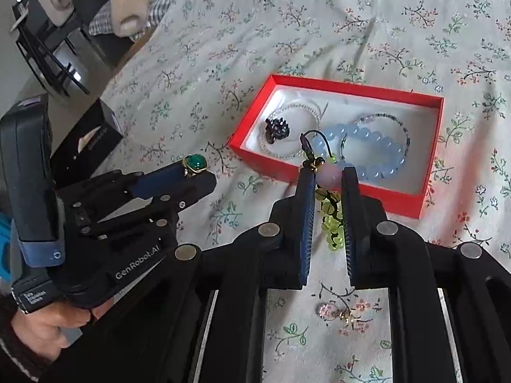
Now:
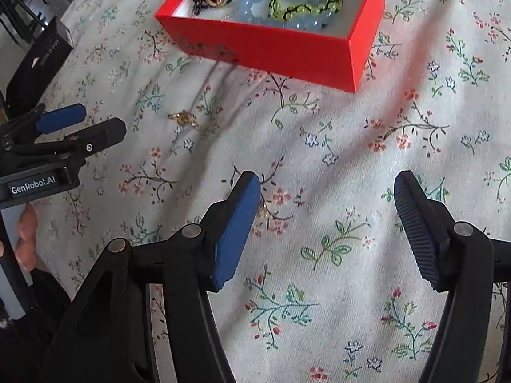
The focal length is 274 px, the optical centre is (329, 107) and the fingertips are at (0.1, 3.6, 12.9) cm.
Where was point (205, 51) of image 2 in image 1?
[277, 175]
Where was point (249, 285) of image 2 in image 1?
[340, 370]
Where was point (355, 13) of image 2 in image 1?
[422, 160]
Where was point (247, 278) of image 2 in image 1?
[338, 365]
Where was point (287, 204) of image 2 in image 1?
[367, 310]
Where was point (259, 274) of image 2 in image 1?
[348, 362]
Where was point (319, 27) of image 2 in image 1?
[394, 175]
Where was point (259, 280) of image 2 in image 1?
[348, 365]
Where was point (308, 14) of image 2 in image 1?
[383, 162]
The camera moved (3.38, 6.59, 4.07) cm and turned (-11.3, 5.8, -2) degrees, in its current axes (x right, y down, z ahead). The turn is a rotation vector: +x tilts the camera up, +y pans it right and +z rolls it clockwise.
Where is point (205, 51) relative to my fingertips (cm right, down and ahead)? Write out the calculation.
Match in image 1: (277, 175)
Lens distortion: too large to triangulate
Depth ≈ 22.6 cm
Right of the camera ≈ -11.1 cm
Down from the camera ≈ -5.1 cm
From the fingertips = (right, down, depth) - fingertips = (-11.1, -5.1, 22.6) - (0.1, 3.6, 12.9) = (-11.2, -8.7, 9.7) cm
Between the fingers? no
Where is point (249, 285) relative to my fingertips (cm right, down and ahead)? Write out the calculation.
Match in image 1: (340, 370)
Lens distortion: too large to triangulate
Depth ≈ 13.4 cm
Right of the camera ≈ -4.8 cm
Down from the camera ≈ 10.7 cm
From the fingertips = (right, down, depth) - fingertips = (-4.8, 10.7, 13.4) - (0.1, 3.6, 12.9) = (-4.9, 7.1, 0.5) cm
Between the fingers? no
